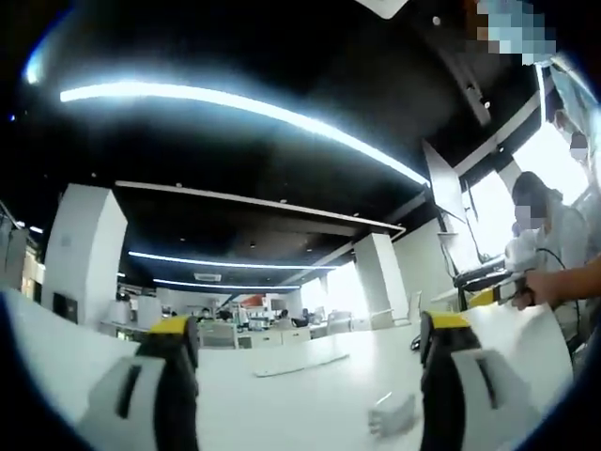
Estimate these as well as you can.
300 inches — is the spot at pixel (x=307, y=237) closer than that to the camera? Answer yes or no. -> Yes.
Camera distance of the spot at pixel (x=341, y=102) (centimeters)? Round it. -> 201 centimeters.
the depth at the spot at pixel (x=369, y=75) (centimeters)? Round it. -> 167 centimeters.
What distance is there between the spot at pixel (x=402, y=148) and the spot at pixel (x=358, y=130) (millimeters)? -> 886 millimeters.
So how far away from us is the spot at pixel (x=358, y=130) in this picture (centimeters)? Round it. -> 239 centimeters.
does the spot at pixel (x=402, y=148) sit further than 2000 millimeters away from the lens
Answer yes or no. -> Yes.
